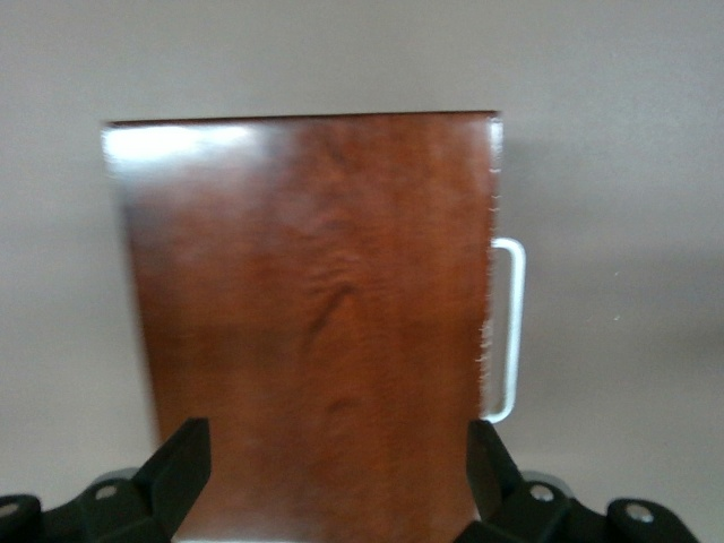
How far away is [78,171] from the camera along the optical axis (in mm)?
509

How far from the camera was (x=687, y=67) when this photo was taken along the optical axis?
453mm

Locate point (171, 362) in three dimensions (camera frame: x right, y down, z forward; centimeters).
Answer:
(-14.6, 6.5, 32.7)

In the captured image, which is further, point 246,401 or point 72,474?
point 72,474

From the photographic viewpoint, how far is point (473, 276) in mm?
301

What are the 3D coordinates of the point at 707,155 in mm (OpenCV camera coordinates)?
(372, -131, 473)

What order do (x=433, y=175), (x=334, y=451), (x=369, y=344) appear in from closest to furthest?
(x=433, y=175) → (x=369, y=344) → (x=334, y=451)

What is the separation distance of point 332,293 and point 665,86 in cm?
42.8

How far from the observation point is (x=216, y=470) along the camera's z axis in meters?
0.348

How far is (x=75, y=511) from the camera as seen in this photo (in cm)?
10.1

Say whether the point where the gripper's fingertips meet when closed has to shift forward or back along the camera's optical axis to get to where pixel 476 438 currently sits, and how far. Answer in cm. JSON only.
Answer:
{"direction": "back", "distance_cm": 2.5}

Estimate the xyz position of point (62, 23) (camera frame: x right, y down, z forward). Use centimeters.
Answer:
(-32.7, -27.3, 47.0)

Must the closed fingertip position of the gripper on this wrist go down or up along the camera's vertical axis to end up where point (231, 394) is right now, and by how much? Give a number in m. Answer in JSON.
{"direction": "down", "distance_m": 0.027}

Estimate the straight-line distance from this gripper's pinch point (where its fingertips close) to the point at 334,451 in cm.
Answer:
19.1

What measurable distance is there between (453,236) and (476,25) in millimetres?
289

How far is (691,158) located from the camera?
1.556ft

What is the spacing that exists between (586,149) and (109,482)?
0.517 m

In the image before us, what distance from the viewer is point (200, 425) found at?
14.6cm

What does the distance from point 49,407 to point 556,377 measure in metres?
0.671

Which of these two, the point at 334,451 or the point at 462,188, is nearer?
the point at 462,188

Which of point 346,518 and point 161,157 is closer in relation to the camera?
point 161,157

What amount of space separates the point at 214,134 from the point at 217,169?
0.022 metres

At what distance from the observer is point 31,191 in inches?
20.39

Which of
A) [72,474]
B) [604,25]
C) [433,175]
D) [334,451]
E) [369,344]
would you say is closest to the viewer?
[433,175]

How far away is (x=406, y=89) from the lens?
0.471 metres

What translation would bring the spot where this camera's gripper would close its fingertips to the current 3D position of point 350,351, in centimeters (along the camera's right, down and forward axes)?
(-0.1, -0.8, 15.4)

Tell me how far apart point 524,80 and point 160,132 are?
370 millimetres
